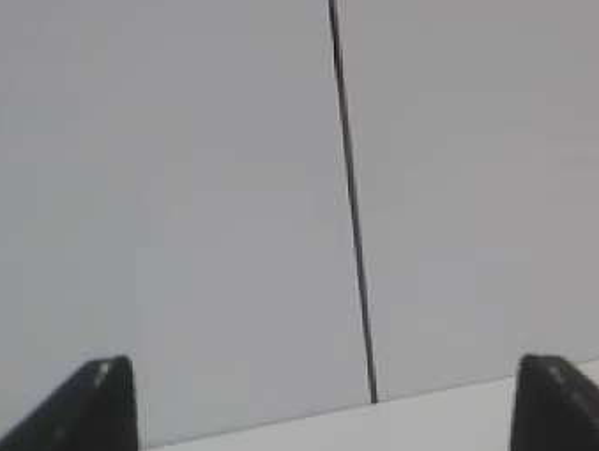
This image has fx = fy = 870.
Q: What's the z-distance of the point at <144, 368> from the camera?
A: 0.548 metres.
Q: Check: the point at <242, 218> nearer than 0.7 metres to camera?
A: Yes.
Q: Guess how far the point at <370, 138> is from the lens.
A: 0.495 metres.
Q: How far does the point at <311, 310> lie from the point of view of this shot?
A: 0.546 metres.
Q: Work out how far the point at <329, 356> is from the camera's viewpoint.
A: 0.564 metres.
